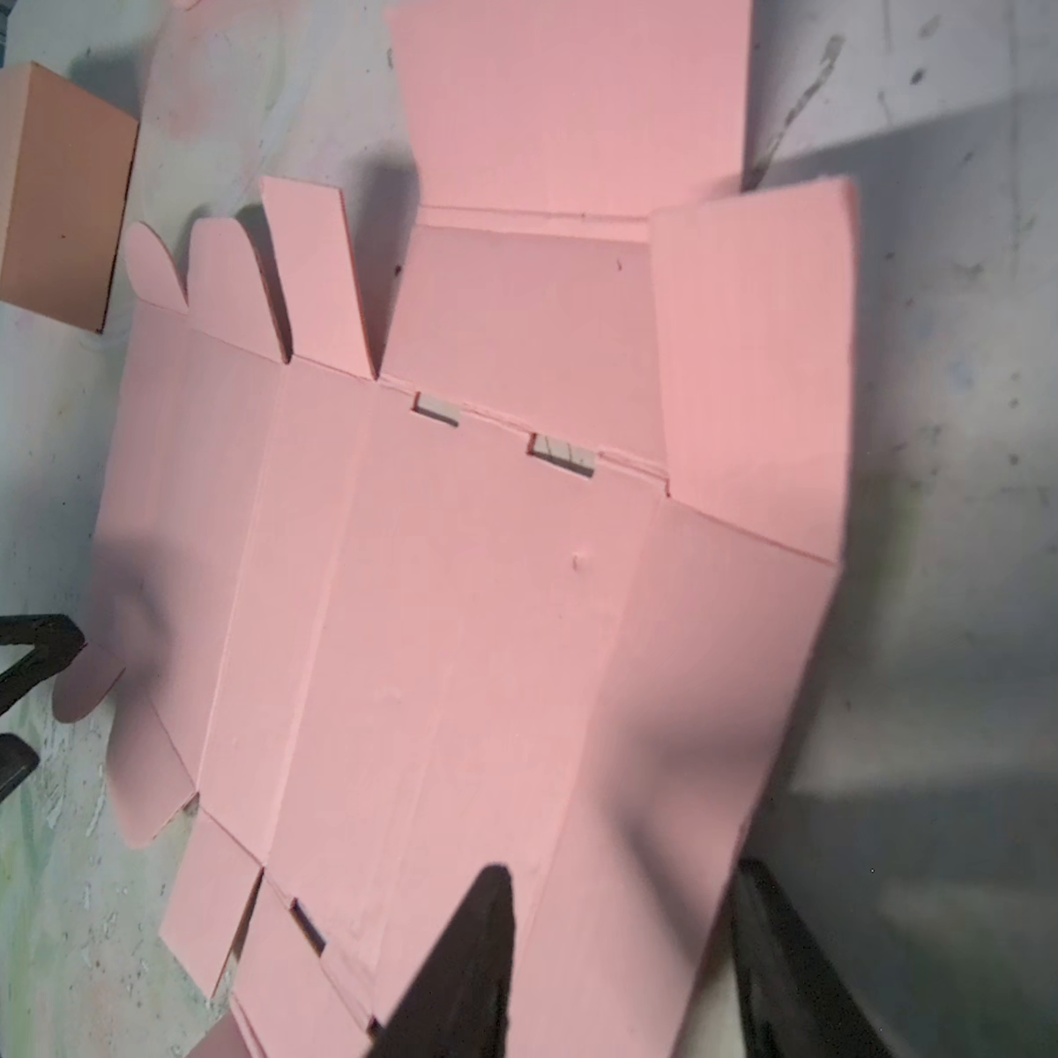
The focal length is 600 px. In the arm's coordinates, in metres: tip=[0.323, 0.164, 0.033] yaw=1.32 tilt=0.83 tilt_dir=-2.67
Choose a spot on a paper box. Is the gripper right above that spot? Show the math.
Paper box: at (48, 141)
Spot straight below the gripper: (652, 867)
Error right in the picture: about -0.307 m
Error up in the picture: about 0.253 m
Picture right, in the arm's axes = (cos(yaw), sin(yaw)) = (cos(1.32), sin(1.32)) = (0.248, 0.969)
Picture up, in the arm's axes = (-sin(yaw), cos(yaw)) = (-0.969, 0.248)
Move = error right * picture right + error up * picture up = -0.307 * (0.248, 0.969) + 0.253 * (-0.969, 0.248) = (-0.321, -0.235) m
New position = tip + move = (0.323, 0.164) + (-0.321, -0.235) = (0.002, -0.071) m
Length of the move = sqrt((-0.321)^2 + (-0.235)^2) = 0.398 m
Lined up (within 0.02 m)? 0.398 >= 0.02, so no
